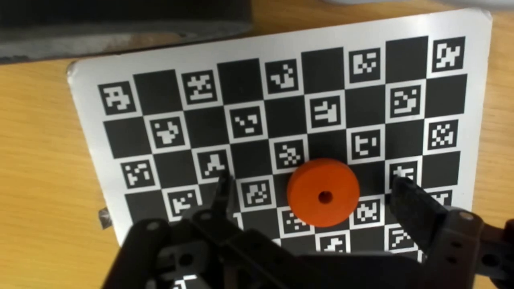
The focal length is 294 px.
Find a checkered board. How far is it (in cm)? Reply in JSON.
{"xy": [249, 157], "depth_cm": 15.3}
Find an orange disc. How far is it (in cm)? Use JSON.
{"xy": [323, 193], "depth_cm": 15.8}
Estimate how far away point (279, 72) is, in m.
0.141
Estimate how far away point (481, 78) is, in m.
0.144
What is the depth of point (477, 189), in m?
0.169
